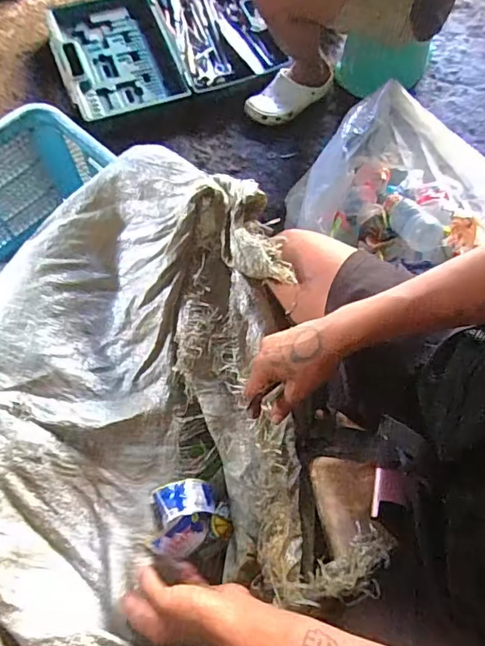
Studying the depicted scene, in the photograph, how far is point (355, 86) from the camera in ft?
4.613

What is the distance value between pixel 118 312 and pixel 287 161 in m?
0.796

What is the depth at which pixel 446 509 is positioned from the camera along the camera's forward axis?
46.6cm

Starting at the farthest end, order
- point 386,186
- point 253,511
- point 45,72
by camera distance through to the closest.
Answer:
1. point 45,72
2. point 386,186
3. point 253,511

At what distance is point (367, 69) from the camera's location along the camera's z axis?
1348mm

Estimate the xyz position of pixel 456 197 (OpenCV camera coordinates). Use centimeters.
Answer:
(47.5, -27.7, 105.2)

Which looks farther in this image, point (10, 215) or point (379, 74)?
point (379, 74)

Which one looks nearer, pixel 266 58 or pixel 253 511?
pixel 253 511

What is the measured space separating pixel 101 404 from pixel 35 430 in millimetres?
86

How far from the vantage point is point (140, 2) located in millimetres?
1505

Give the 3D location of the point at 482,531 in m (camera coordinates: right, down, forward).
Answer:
(0.234, 0.203, 0.449)

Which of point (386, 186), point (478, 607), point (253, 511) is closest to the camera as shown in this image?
point (478, 607)

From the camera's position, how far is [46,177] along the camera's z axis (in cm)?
113.1

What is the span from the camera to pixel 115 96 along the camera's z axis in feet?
4.552

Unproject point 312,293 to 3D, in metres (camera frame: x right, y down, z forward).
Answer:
(0.091, -0.036, 0.613)

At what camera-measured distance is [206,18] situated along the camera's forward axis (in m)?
1.457

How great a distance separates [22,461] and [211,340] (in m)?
0.277

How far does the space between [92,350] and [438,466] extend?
0.493 metres

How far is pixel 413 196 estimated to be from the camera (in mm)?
1093

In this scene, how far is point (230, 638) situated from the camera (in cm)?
41.9

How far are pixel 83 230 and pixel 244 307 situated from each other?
27.9 centimetres

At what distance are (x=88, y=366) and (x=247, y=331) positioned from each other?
237 mm

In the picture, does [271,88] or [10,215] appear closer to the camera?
[10,215]
